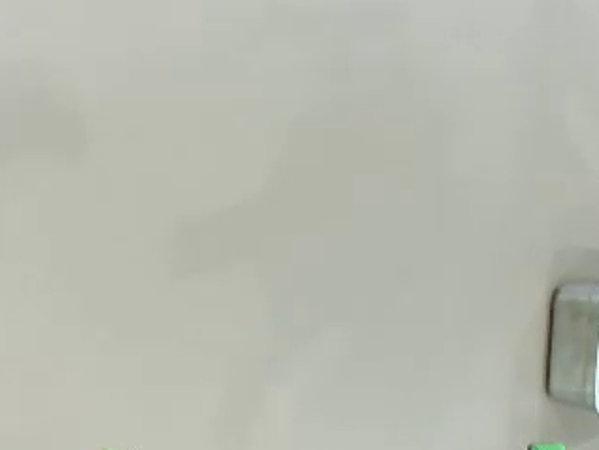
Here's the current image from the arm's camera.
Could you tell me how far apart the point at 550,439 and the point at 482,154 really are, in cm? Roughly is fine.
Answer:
About 28 centimetres apart.
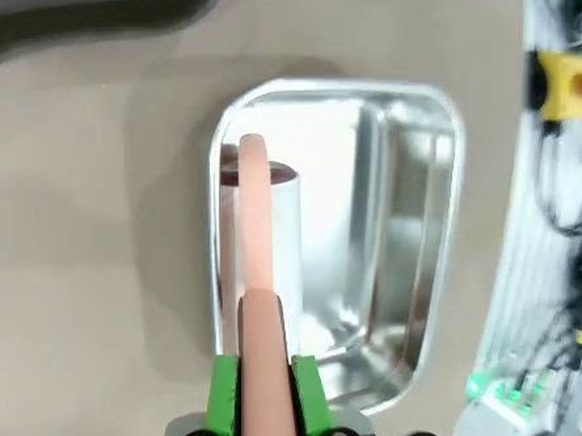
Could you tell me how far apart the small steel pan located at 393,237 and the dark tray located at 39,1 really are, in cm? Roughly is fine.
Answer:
About 23 centimetres apart.
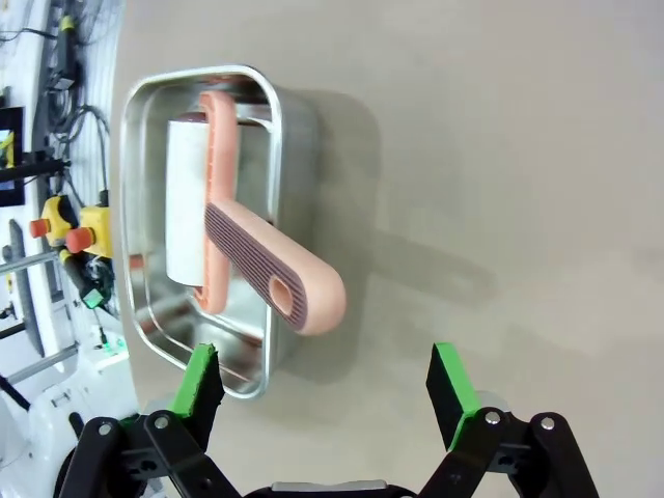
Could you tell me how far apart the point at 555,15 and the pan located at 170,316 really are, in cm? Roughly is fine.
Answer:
About 32 centimetres apart.
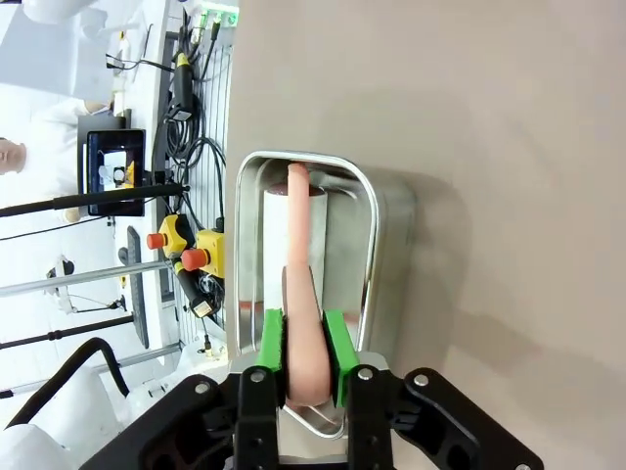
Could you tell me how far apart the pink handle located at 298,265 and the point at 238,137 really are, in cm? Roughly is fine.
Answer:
About 22 centimetres apart.
